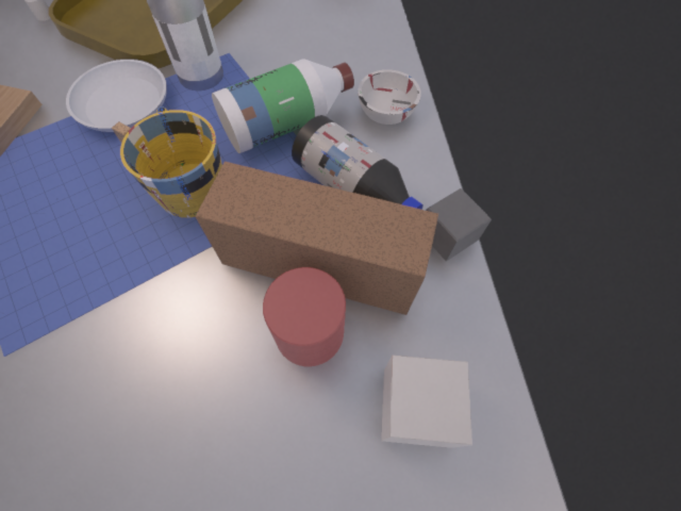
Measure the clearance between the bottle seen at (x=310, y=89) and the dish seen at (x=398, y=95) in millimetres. about 7 mm
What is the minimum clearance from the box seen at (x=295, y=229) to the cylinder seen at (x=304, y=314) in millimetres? about 9 mm
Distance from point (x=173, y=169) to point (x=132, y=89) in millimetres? about 142 mm
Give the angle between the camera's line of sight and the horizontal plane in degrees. about 63 deg
